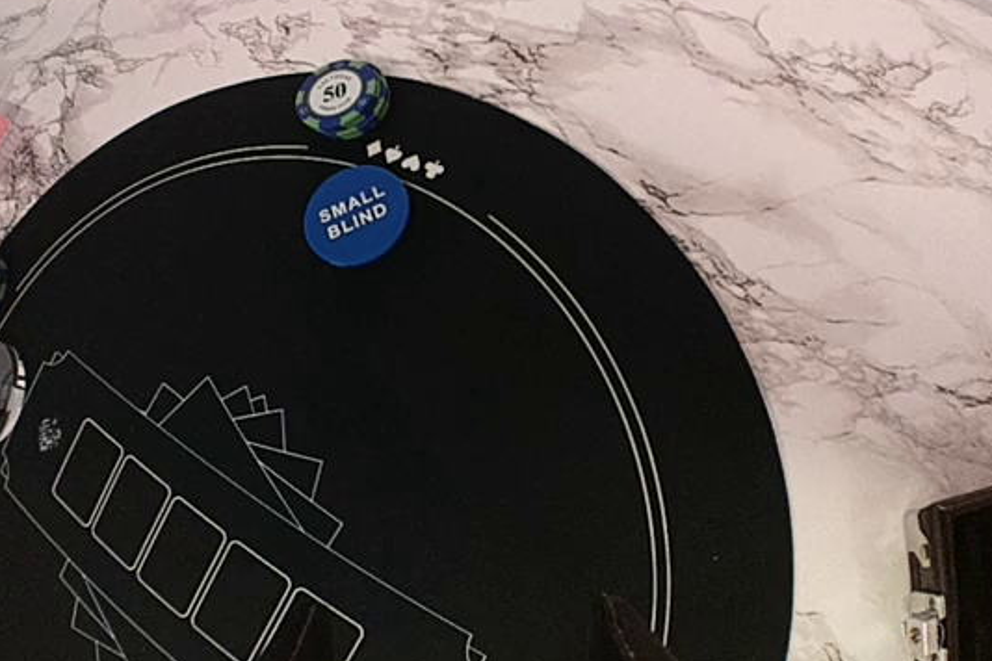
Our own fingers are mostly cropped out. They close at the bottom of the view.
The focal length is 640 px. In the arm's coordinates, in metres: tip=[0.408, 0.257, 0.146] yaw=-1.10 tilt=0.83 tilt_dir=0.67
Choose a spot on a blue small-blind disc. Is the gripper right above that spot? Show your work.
Blue small-blind disc: at (357, 218)
Going straight down, the gripper lands at: (538, 578)
Offset right in the image: about -0.070 m
Offset up in the image: about 0.150 m
Image right, in the arm's axes = (cos(yaw), sin(yaw)) = (cos(-1.10), sin(-1.10)) = (0.454, -0.891)
Image up, in the arm's axes = (-sin(yaw), cos(yaw)) = (0.891, 0.454)
Move = offset right * image right + offset up * image up = -0.070 * (0.454, -0.891) + 0.150 * (0.891, 0.454) = (0.102, 0.130) m
New position = tip + move = (0.408, 0.257) + (0.102, 0.130) = (0.510, 0.387) m
Length of the move = sqrt(0.102^2 + 0.130^2) = 0.165 m
Lined up (within 0.02 m)? 0.165 >= 0.02, so no
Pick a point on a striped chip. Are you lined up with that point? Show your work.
Striped chip: at (344, 101)
Going straight down, the gripper lands at: (538, 578)
Offset right in the image: about -0.075 m
Offset up in the image: about 0.204 m
Image right, in the arm's axes = (cos(yaw), sin(yaw)) = (cos(-1.10), sin(-1.10)) = (0.454, -0.891)
Image up, in the arm's axes = (-sin(yaw), cos(yaw)) = (0.891, 0.454)
Move = offset right * image right + offset up * image up = -0.075 * (0.454, -0.891) + 0.204 * (0.891, 0.454) = (0.148, 0.159) m
New position = tip + move = (0.408, 0.257) + (0.148, 0.159) = (0.556, 0.416) m
Length of the move = sqrt(0.148^2 + 0.159^2) = 0.217 m
Lined up (within 0.02 m)? 0.217 >= 0.02, so no
